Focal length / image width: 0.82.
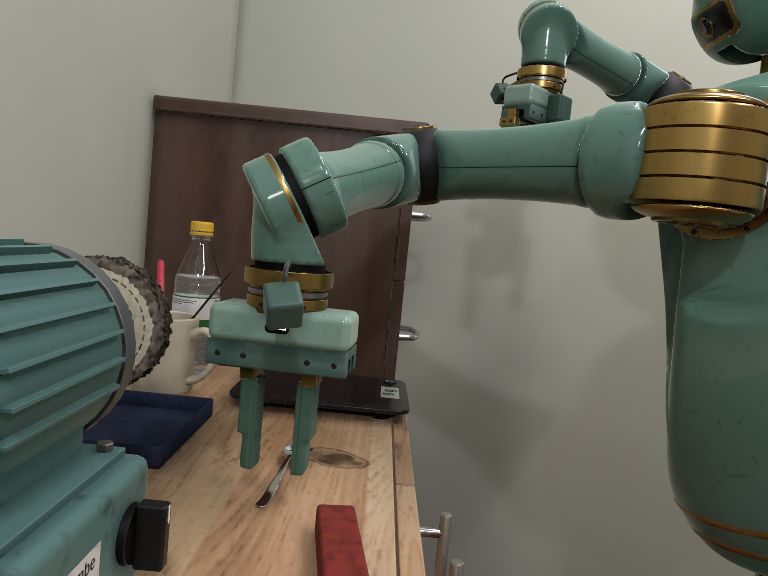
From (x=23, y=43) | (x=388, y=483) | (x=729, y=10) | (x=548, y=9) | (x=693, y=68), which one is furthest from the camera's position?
(x=693, y=68)

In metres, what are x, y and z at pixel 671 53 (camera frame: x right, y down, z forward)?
(0.638, -0.520, 1.404)

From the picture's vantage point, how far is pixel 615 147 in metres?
0.534

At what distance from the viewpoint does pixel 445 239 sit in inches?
56.56

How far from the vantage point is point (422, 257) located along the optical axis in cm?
144.0

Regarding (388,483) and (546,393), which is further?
(546,393)

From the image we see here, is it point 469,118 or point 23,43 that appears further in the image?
point 469,118

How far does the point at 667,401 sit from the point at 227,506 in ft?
1.438

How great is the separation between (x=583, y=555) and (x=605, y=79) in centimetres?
109.1

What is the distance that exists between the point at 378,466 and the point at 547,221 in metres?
0.961

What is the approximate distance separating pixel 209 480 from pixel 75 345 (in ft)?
0.885

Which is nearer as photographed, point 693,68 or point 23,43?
point 23,43

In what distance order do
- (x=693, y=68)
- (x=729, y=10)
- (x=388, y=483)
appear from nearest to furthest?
(x=388, y=483)
(x=729, y=10)
(x=693, y=68)

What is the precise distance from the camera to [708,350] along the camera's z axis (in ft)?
1.870

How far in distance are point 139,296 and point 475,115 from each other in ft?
3.629

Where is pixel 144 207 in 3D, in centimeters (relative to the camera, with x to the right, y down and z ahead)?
(-36.8, -12.4, 97.3)

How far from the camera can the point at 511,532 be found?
4.884 ft

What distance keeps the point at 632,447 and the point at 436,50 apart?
1012 mm

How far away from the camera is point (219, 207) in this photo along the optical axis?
0.982 meters

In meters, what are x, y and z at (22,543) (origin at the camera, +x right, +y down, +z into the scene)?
(-0.152, 0.108, 0.267)

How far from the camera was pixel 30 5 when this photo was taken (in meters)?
0.627

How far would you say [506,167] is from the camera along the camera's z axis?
2.072 feet

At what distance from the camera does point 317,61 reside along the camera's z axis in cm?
140.7
